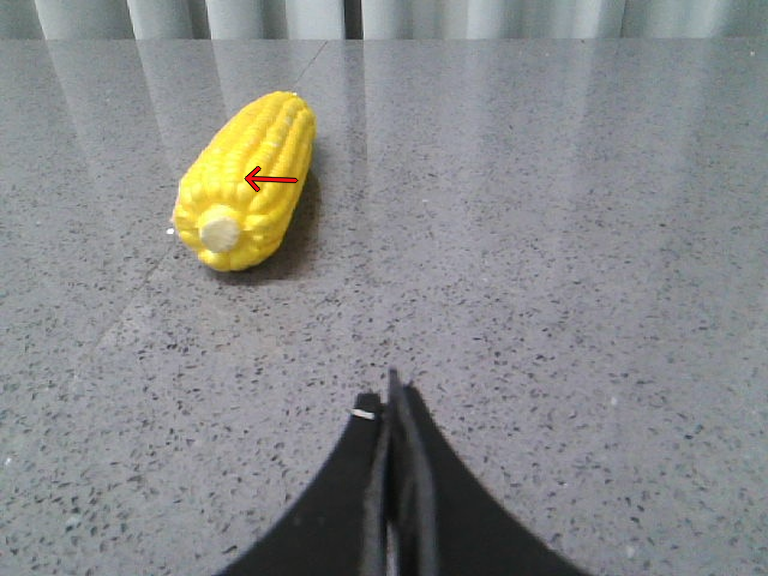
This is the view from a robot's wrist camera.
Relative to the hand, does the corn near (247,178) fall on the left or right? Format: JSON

{"answer": "left"}

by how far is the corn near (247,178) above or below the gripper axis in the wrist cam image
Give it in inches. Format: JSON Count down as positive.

{"down_in": -0.9}

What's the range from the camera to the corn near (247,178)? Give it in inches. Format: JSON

{"answer_in": 9.4}

